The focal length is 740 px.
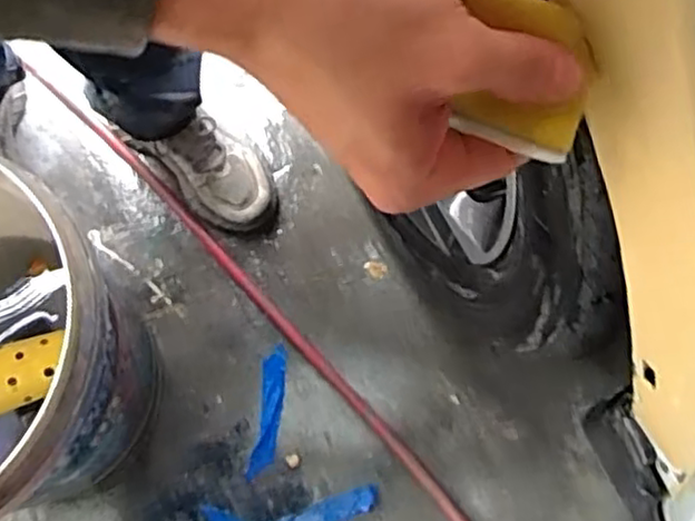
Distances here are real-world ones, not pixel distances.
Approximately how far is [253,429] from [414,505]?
196mm

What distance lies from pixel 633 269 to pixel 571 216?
130 millimetres

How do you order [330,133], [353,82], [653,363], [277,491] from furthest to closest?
[277,491] → [653,363] → [330,133] → [353,82]

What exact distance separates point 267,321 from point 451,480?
270mm

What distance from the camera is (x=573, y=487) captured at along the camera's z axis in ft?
2.769

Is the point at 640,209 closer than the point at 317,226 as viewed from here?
Yes

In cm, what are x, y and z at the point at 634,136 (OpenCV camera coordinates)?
(9.7, -4.3, 25.1)

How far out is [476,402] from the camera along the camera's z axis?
2.848ft

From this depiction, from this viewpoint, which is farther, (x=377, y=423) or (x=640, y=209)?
(x=377, y=423)

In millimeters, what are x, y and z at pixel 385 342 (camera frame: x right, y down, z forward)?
(44, 94, 882)

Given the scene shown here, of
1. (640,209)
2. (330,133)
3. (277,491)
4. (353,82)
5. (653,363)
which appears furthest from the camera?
(277,491)

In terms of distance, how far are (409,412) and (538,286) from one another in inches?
15.49

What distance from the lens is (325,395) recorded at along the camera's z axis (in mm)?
866

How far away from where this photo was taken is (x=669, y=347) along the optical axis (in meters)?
0.320

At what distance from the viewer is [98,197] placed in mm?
914

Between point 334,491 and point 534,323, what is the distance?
37.6cm

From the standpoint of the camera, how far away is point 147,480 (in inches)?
32.83

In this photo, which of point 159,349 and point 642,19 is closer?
point 642,19

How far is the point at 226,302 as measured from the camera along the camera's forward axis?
2.920 ft

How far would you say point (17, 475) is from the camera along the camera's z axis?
52.3 centimetres

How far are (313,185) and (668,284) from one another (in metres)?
0.672

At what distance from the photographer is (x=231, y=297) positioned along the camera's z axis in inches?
35.03

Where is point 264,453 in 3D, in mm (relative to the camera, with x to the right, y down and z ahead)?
(-93, 213, 846)
